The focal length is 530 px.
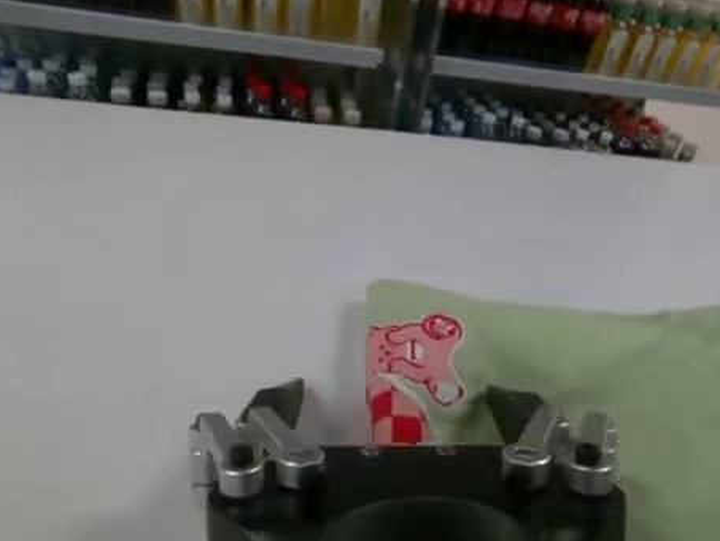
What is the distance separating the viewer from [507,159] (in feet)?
1.725

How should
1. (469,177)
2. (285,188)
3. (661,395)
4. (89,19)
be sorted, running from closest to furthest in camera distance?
(661,395) < (285,188) < (469,177) < (89,19)

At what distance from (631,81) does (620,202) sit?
1.005 metres

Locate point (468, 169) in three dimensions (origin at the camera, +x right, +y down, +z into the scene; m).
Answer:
(0.101, -0.094, 0.490)

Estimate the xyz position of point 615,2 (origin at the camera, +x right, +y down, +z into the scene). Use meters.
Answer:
(0.609, -0.636, 1.232)

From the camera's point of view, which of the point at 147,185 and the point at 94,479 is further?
the point at 147,185

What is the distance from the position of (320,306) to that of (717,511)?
0.210m

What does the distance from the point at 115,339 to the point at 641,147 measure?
4.985ft

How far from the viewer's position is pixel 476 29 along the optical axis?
1.195 m

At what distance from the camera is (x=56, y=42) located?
121.0 cm

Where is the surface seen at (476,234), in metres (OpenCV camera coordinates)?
(0.087, -0.027, 0.392)

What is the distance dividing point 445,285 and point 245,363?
0.458 ft

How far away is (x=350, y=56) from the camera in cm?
113.3

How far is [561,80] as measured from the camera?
1265 mm

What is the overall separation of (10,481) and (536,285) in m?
0.300

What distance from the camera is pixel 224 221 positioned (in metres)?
0.350

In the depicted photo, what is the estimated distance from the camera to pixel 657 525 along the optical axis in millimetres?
215

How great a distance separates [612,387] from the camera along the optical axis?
10.92 inches

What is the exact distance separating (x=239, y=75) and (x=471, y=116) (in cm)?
59.1

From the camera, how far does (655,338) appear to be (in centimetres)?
31.6

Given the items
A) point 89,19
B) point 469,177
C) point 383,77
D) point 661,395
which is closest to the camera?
point 661,395

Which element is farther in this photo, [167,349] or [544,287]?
[544,287]
